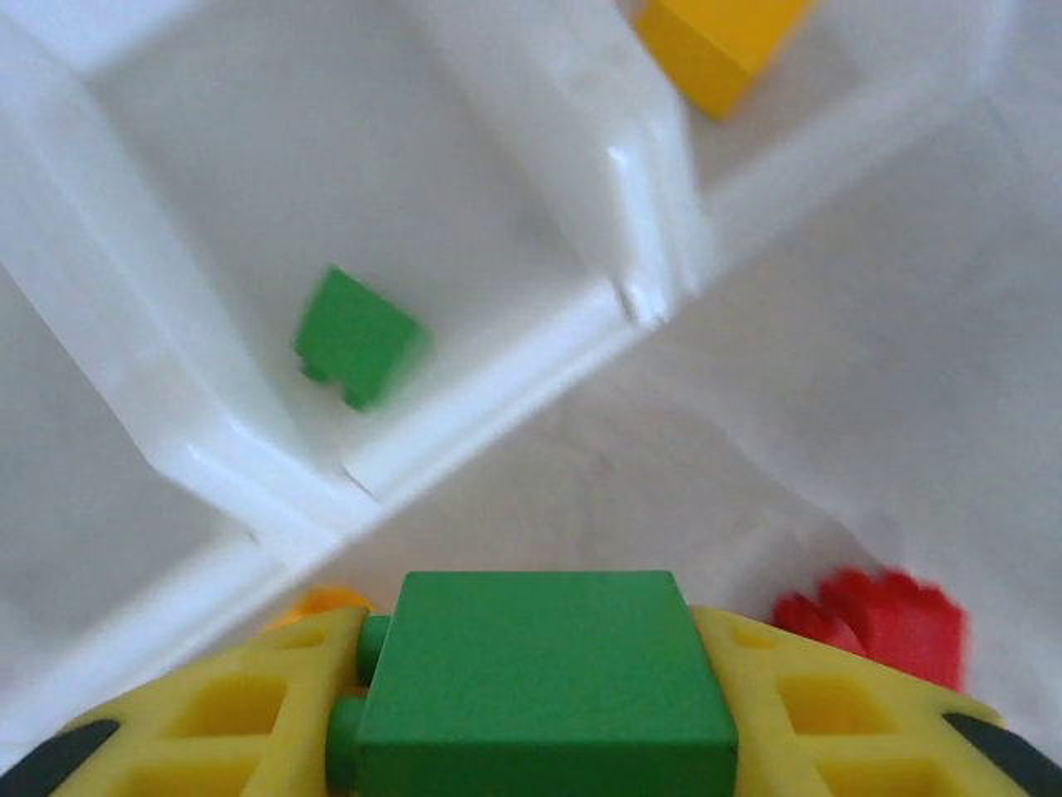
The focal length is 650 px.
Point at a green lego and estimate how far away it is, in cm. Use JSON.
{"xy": [355, 341], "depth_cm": 19.0}
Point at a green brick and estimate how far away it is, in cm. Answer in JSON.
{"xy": [521, 684], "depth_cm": 6.3}
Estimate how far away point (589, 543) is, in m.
0.224
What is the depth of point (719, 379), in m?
0.226
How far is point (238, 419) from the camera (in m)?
0.144
